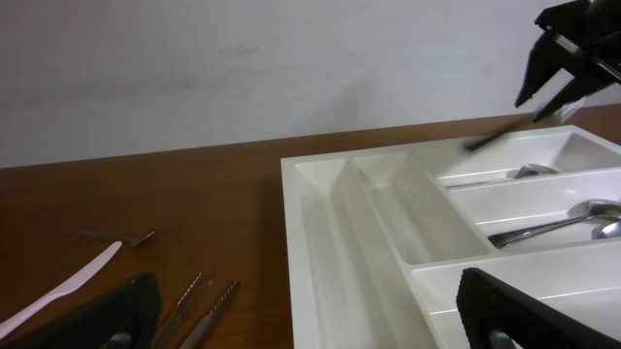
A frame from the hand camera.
Input: The spoon near 604,208 — how far ahead of the fingertips along the approach axis, in meters? Roughly is fine.
Output: About 0.24 m.
Input: Compute the lateral displacement of the spoon near 604,208 from the center of the fingertips. [meters] Roughly is fine.
Output: Right: 0.34 m.
